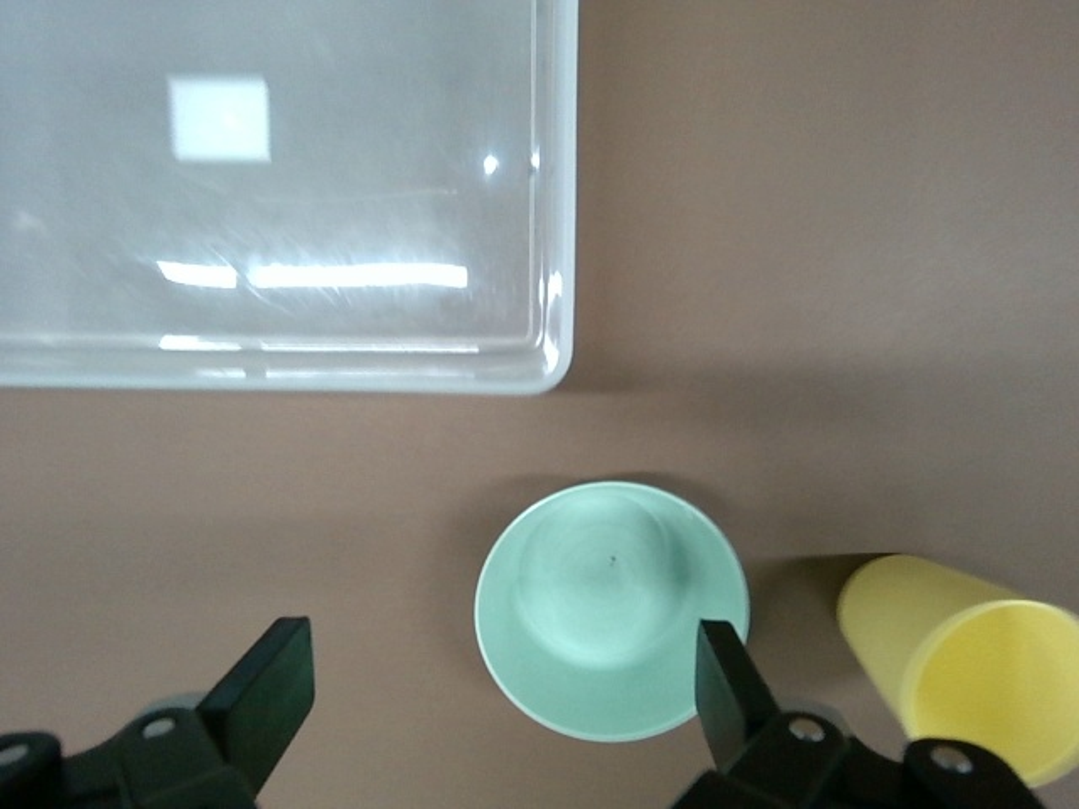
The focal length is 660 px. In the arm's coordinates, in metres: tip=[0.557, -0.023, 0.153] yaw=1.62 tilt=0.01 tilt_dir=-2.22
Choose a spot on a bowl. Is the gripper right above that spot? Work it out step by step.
Bowl: at (611, 609)
Where the gripper would land: (527, 516)
Offset right in the image ~ 0.041 m
Offset up in the image ~ -0.051 m
Image right, in the arm's axes = (cos(yaw), sin(yaw)) = (cos(1.62), sin(1.62)) = (-0.049, 0.999)
Image up, in the arm's axes = (-sin(yaw), cos(yaw)) = (-0.999, -0.049)
Move = offset right * image right + offset up * image up = 0.041 * (-0.049, 0.999) + (-0.051) * (-0.999, -0.049) = (0.049, 0.043) m
Target = tip + move = (0.557, -0.023) + (0.049, 0.043) = (0.606, 0.020) m
Distance to move = sqrt(0.049**2 + 0.043**2) = 0.065 m
Lined up (within 0.02 m)? 0.065 >= 0.02, so no
